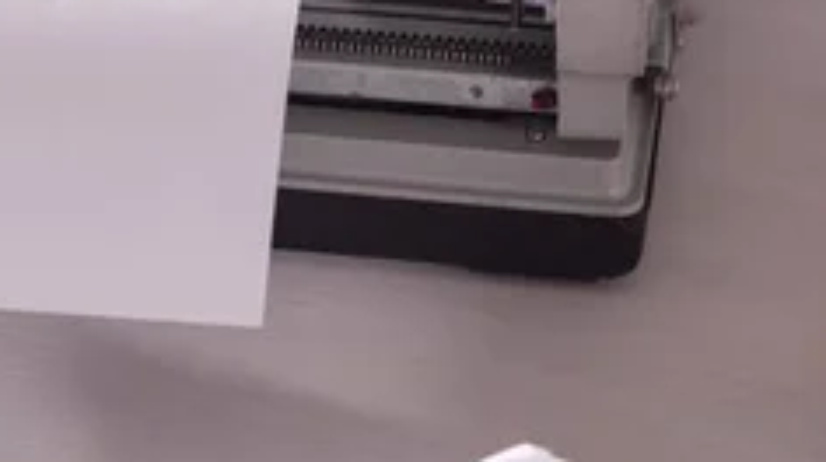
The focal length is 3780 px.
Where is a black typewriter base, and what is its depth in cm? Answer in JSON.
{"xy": [460, 236], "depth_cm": 111.9}
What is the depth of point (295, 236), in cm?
113.4
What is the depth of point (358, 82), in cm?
111.4
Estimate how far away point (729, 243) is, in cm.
114.2
